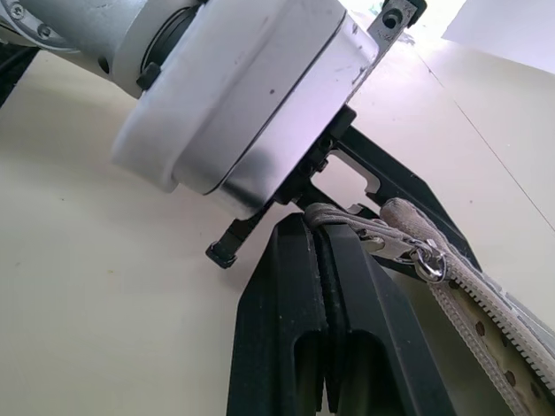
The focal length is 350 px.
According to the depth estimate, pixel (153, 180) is 3.2 in from the camera.
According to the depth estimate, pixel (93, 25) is 3.8 in from the camera.
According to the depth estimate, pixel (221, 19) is 2.8 in from the camera.
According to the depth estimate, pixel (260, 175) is 3.3 in from the camera.
